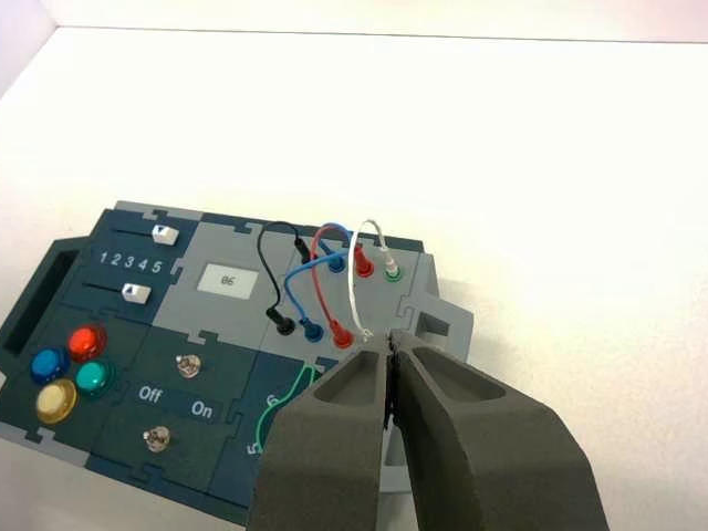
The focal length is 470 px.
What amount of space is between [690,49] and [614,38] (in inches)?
3.06

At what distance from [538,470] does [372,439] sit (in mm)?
25

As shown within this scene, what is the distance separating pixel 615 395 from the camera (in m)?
0.36

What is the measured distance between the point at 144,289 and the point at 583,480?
0.38 m

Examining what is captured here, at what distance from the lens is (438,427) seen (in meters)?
0.09

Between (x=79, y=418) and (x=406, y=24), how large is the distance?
549 mm

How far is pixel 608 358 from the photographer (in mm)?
376

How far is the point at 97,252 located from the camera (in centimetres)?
43.1

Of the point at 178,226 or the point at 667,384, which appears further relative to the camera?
the point at 178,226

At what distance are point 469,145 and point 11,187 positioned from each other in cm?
60.5

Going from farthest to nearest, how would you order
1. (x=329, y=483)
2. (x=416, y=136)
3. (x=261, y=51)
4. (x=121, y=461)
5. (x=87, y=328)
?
1. (x=261, y=51)
2. (x=416, y=136)
3. (x=87, y=328)
4. (x=121, y=461)
5. (x=329, y=483)

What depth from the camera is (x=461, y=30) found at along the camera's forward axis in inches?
22.35

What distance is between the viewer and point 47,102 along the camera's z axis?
28.17 inches

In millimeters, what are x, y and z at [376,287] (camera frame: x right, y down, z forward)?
(17, 16, 354)

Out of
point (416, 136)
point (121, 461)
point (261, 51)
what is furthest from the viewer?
point (261, 51)

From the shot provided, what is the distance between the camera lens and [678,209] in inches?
16.46

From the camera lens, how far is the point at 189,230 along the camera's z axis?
0.42 metres

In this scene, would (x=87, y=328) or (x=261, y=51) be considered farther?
(x=261, y=51)

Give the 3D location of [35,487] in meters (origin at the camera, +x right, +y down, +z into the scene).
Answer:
(-0.292, 0.204, 0.435)

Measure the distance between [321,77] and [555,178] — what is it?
1.051 feet

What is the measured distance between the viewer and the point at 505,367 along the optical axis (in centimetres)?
39.1

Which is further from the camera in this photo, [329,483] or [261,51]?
[261,51]

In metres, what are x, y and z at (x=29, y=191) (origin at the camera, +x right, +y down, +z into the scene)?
(-0.431, -0.098, 0.628)
